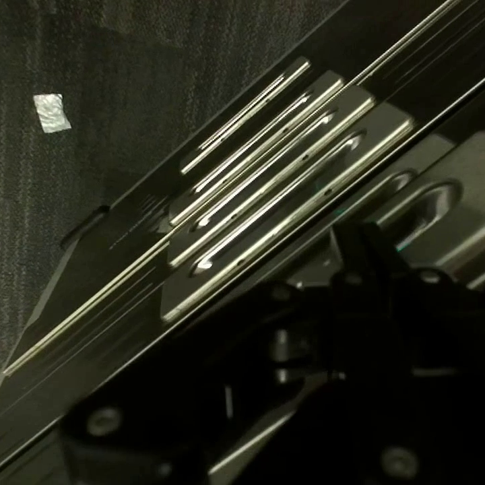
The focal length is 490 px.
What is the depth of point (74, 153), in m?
0.986
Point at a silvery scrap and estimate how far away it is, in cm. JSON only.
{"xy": [52, 113], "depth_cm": 94.5}
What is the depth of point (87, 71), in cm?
92.1
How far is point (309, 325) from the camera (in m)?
0.122
